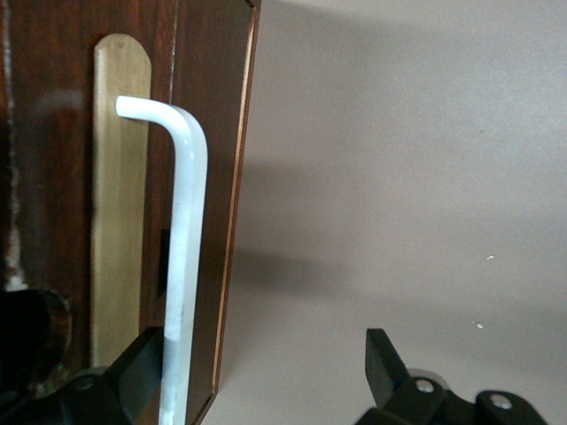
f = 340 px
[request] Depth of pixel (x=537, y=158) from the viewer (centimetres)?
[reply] ~23.4 centimetres.
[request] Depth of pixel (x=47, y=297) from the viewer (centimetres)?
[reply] ~11.6 centimetres.
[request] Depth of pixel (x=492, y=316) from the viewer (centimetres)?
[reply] ~26.0 centimetres.
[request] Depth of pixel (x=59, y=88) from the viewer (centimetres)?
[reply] ~10.1 centimetres.
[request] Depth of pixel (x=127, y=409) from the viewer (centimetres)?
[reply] ~11.6 centimetres.
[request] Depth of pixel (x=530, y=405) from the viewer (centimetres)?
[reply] ~9.5 centimetres.
